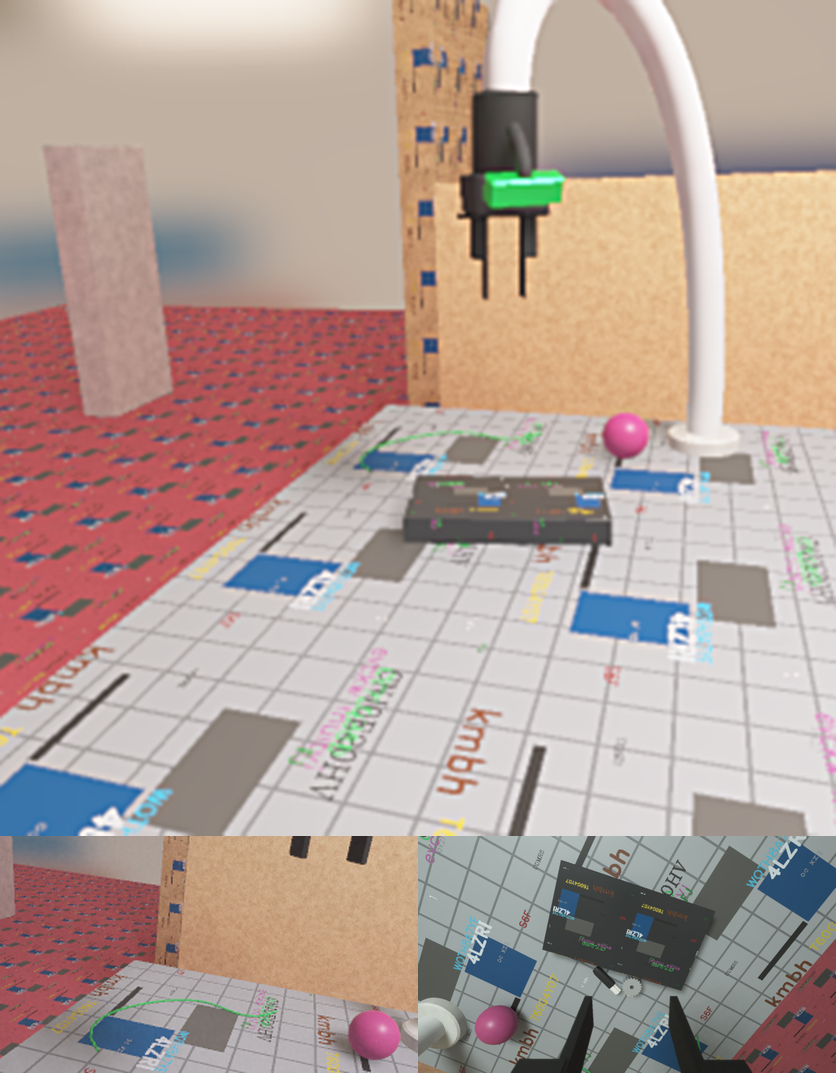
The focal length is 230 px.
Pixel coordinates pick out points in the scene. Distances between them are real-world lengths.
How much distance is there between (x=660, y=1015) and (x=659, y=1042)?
0.057m

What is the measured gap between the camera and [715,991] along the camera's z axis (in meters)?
0.374

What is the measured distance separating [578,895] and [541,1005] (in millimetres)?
201

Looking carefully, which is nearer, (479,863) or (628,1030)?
(479,863)

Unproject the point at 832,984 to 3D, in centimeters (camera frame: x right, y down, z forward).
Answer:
(93.3, 13.8, 103.8)

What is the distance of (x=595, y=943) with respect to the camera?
320 millimetres

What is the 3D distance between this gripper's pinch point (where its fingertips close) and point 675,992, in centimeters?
28.2

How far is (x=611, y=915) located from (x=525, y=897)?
0.131m

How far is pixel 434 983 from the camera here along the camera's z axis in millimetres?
373

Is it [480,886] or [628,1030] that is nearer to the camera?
[480,886]

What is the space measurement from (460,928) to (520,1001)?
0.143 meters

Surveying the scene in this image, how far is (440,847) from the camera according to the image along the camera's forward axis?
0.311m

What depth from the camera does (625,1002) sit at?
1.251ft

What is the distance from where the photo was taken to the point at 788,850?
308mm

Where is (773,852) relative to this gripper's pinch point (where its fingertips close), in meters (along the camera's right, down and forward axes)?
(0.196, -0.163, 0.203)

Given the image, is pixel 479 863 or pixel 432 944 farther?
pixel 432 944

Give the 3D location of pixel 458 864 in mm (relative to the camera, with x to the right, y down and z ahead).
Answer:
(-234, -125, 317)

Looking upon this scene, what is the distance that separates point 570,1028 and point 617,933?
7.76 inches

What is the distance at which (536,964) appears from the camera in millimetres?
362

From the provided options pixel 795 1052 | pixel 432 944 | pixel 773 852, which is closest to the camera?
pixel 773 852

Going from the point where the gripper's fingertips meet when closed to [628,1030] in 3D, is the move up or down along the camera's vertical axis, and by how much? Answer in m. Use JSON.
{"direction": "down", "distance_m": 0.107}

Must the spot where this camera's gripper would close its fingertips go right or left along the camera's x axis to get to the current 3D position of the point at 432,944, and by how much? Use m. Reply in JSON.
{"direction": "left", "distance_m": 0.303}

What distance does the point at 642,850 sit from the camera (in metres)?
0.310

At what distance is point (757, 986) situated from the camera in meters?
0.371

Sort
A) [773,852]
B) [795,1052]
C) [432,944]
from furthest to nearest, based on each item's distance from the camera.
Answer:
[795,1052], [432,944], [773,852]

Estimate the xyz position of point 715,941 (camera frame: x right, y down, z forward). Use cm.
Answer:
(13.6, -2.1, 34.8)

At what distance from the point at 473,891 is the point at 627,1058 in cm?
36.7
